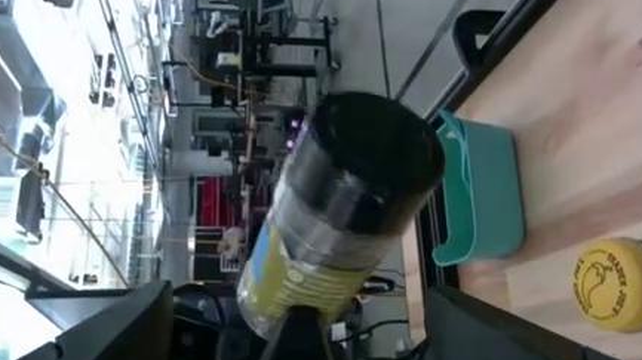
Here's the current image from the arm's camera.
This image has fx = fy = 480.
In the photo, the round yellow lid near (617,276) is found to the right of the gripper.
Looking down the gripper's axis, the fingertips are behind the round yellow lid near (617,276) by 12 centimetres.
